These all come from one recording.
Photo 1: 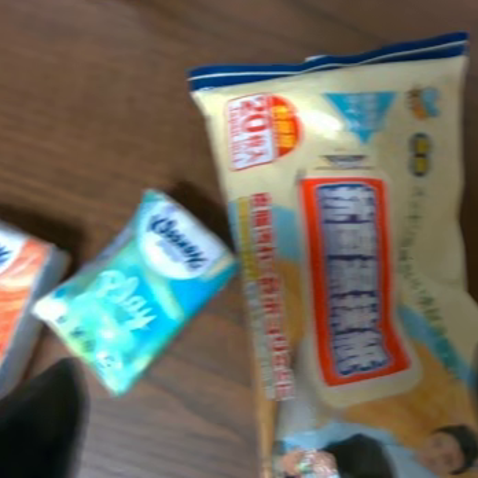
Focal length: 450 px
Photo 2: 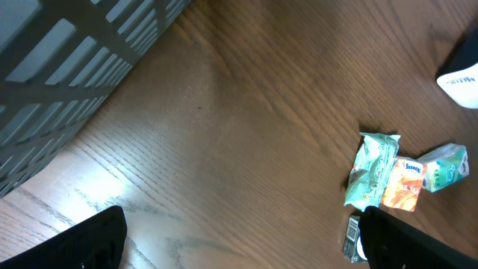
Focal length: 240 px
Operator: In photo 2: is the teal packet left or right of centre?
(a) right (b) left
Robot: (a)
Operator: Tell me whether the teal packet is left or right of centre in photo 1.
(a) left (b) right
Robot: (a)
